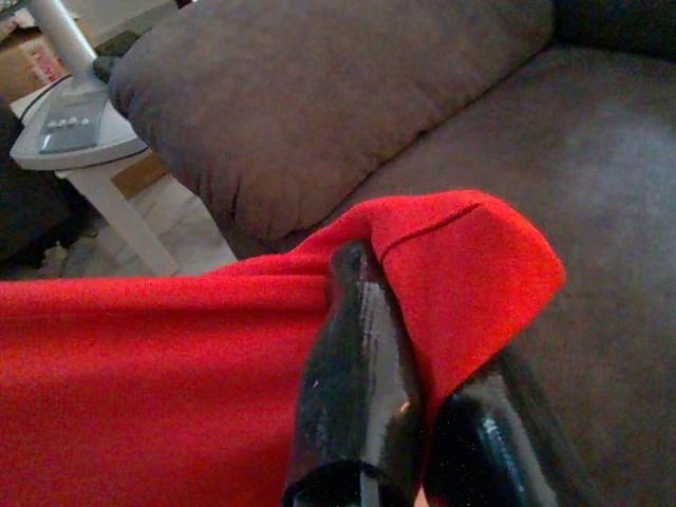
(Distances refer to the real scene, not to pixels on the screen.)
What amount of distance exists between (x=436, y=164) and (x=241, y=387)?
0.375m

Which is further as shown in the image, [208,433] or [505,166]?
[505,166]

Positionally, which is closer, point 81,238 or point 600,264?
point 600,264

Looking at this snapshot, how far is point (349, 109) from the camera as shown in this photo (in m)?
0.398

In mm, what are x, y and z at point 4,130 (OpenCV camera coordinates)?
(-635, -224, 806)

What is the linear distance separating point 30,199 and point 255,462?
39.97 inches

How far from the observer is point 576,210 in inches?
14.42

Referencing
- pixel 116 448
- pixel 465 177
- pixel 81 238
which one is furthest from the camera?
pixel 81 238

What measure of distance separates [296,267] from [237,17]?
382 mm

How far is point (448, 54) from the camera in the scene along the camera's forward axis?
45.9 cm

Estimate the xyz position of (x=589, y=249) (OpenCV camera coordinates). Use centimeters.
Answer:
(20.4, 0.1, 34.3)

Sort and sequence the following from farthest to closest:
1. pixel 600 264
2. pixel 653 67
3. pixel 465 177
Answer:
pixel 653 67, pixel 465 177, pixel 600 264

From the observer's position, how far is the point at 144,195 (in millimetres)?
1081

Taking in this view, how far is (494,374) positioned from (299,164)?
0.337 m

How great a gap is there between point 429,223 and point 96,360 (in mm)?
74

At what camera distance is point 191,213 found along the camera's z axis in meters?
1.019

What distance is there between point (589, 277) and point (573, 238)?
0.038 metres

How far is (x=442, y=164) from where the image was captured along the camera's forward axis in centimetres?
42.6

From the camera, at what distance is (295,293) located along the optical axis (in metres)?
0.095

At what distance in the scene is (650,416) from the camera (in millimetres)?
281

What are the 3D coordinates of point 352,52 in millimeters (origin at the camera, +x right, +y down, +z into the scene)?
(13, -188, 406)

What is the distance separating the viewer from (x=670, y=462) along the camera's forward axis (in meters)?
0.273

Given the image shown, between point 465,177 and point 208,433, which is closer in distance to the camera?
point 208,433
